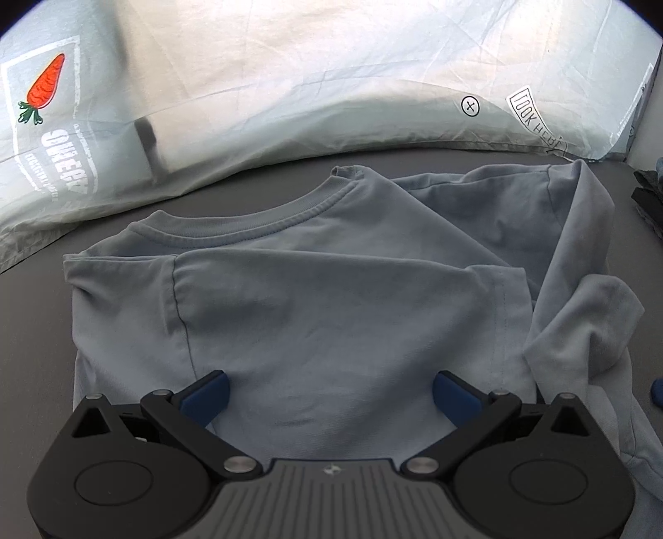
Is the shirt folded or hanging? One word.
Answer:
Folded
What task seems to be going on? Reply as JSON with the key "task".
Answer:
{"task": "folding a shirt"}
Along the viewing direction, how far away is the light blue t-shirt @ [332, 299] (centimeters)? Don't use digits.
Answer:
Seventeen centimetres.
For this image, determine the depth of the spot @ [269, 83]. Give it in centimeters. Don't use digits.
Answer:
Twenty-two centimetres.
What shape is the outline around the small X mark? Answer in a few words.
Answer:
A small circle
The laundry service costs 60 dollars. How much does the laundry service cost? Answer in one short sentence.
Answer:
The laundry service costs 60 dollars.
